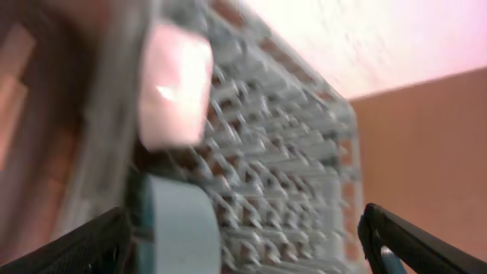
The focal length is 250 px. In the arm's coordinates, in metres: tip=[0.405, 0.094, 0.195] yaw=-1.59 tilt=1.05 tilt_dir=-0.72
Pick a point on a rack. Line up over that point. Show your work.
Rack: pixel (289, 175)
Spot straight below the gripper: (78, 216)
Gap right in the picture ≈ 0.334 m
Gap up in the picture ≈ 0.072 m
Picture right, in the arm's axes = (cos(yaw), sin(yaw)) = (cos(-1.59), sin(-1.59)) = (-0.019, -1.000)
Picture up, in the arm's axes = (-sin(yaw), cos(yaw)) = (1.000, -0.019)
Move = gap right × picture right + gap up × picture up = 0.334 × (-0.019, -1.000) + 0.072 × (1.000, -0.019) = (0.066, -0.335) m
New position = tip + move = (0.405, 0.094) + (0.066, -0.335) = (0.471, -0.241) m
Distance to move = √(0.066² + (-0.335)²) = 0.341 m
Lined up to begin with (within 0.02 m)? 0.341 ≥ 0.02, so no
